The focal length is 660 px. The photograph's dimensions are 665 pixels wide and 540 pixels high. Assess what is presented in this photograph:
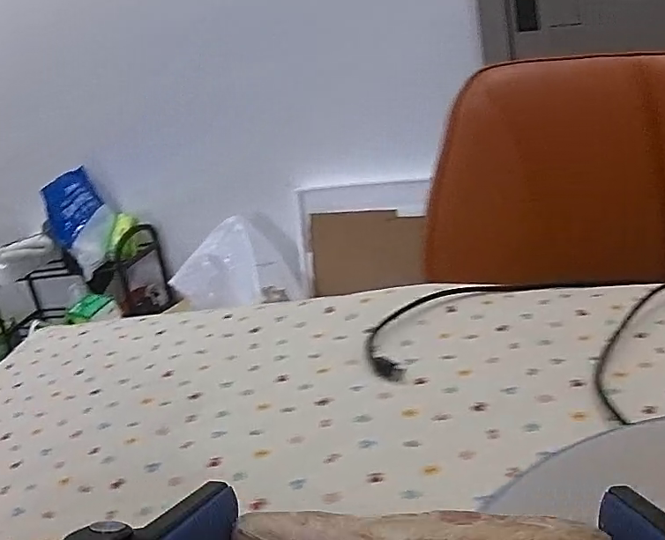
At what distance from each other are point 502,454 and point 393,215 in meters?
1.357

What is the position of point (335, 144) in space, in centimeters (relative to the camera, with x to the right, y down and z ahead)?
(0.4, -32.3, 167.3)

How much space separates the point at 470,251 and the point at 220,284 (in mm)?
1208

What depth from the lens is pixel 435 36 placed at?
1.501 m

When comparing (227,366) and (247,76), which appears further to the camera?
(247,76)

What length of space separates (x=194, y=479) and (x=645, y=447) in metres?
0.213

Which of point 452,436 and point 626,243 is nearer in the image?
point 452,436

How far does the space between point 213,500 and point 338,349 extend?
0.299m

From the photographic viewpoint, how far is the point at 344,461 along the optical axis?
305 millimetres

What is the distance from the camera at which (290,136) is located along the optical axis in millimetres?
1700

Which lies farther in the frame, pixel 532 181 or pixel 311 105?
pixel 311 105

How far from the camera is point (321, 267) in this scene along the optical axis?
5.673ft

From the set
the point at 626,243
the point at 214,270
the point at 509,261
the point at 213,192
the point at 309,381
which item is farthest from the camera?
the point at 213,192

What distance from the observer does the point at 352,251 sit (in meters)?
1.685

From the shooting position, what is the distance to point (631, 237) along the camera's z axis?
53.6 centimetres

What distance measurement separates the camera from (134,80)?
5.812 feet

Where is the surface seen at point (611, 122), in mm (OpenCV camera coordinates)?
(242, -135, 537)

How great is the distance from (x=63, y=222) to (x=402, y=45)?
1018 mm

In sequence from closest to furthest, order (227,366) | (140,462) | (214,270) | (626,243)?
(140,462)
(227,366)
(626,243)
(214,270)

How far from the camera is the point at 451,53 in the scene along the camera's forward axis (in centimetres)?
150.6

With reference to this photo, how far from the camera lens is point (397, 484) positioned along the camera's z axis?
282mm

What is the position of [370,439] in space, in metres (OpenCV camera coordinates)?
(0.018, 0.083, 0.318)

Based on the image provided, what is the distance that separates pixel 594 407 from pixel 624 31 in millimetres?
1336
